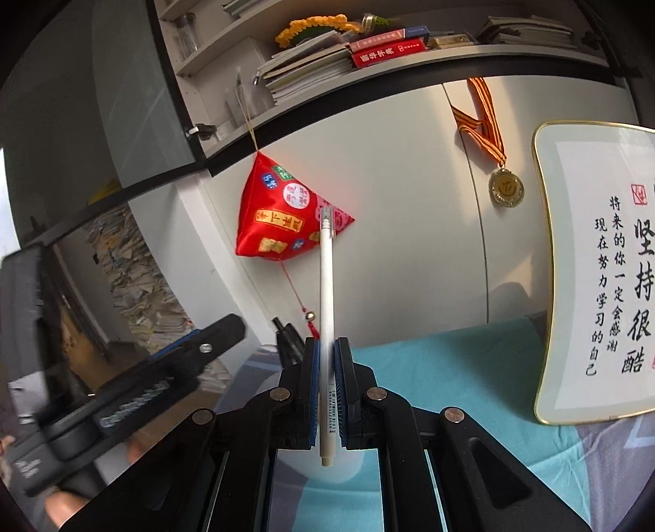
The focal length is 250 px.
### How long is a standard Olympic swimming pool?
A standard Olympic swimming pool is 50 metres long.

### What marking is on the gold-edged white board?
It has vertical lines of black Chinese characters with a small red seal mark.

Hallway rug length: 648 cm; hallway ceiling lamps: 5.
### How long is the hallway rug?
648 cm

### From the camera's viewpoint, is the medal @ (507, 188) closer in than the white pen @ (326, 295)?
No

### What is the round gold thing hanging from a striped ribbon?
A medal

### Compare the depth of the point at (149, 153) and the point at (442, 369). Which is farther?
The point at (149, 153)

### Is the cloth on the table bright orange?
No, it's mostly teal blue.

